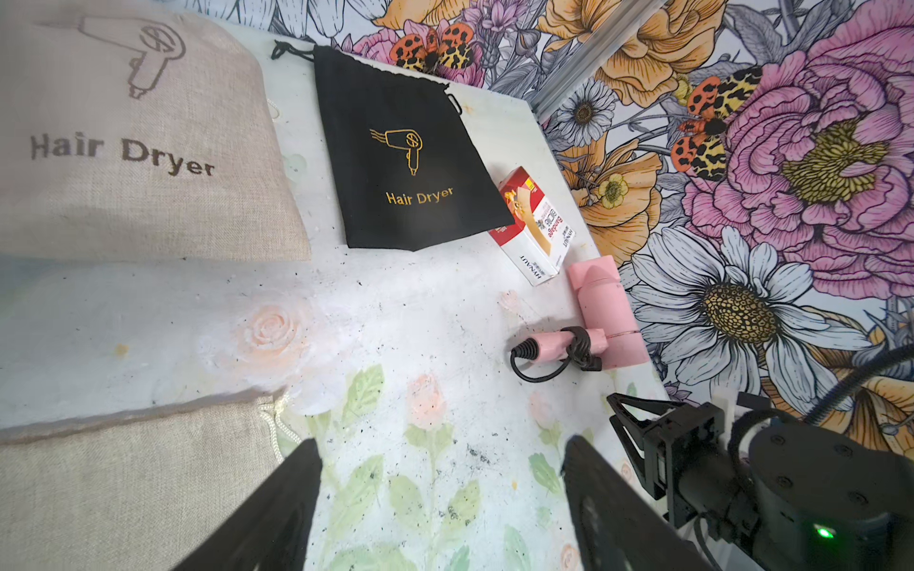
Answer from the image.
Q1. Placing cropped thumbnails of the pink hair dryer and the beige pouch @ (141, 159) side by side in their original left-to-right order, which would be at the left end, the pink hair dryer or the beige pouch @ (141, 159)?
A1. The beige pouch

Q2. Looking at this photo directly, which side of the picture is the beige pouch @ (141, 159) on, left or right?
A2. Left

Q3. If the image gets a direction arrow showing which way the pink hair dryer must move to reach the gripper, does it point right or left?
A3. Left

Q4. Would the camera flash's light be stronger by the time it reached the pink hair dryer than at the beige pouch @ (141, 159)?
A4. No

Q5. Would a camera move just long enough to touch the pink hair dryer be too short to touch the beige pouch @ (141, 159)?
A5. No

